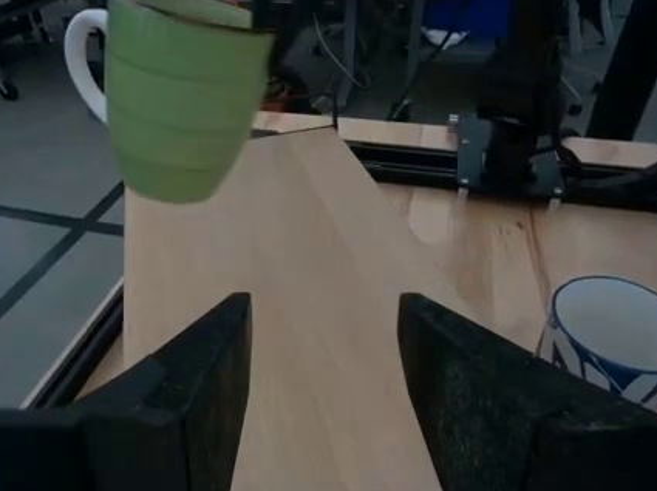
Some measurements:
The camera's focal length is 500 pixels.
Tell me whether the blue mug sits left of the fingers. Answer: No.
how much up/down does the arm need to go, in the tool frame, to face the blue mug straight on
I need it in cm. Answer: Down by 11.7 cm.
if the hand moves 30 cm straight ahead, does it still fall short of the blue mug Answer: No.
